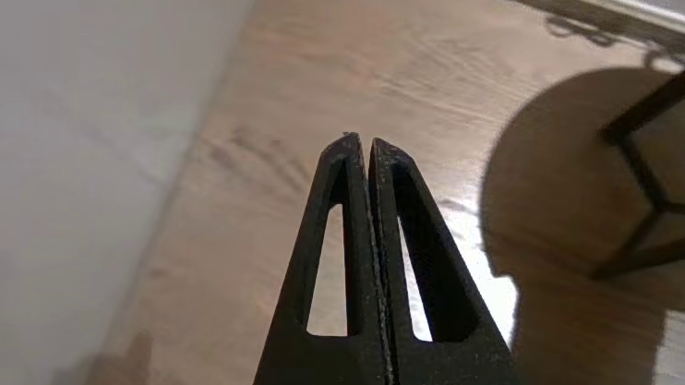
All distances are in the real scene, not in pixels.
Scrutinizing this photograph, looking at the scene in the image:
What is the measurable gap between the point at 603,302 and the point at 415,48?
0.484 metres

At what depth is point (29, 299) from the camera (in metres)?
0.642

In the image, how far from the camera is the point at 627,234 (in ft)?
3.014

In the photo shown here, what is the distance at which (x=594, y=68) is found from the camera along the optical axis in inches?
38.56

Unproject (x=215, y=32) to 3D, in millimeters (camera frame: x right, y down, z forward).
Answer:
(-190, -239, 884)

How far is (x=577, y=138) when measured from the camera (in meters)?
0.952

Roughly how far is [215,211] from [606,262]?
2.002 ft

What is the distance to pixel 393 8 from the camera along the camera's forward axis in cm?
100.1

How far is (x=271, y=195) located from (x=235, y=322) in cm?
20.9

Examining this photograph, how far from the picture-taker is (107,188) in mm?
726

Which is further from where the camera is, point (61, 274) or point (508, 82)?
point (508, 82)

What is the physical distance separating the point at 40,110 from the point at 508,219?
668 mm

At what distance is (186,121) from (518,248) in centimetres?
53.7

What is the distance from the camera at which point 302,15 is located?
3.276 feet

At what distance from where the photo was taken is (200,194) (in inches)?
39.23

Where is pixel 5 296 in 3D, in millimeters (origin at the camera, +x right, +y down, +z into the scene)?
(-339, 105, 589)

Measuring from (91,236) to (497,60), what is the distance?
67.1 cm

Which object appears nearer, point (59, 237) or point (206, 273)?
point (59, 237)

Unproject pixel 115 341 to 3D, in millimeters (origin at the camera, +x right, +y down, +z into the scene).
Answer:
(-359, 235, 940)

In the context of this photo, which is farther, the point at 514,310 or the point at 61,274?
the point at 514,310

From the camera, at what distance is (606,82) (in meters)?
0.974
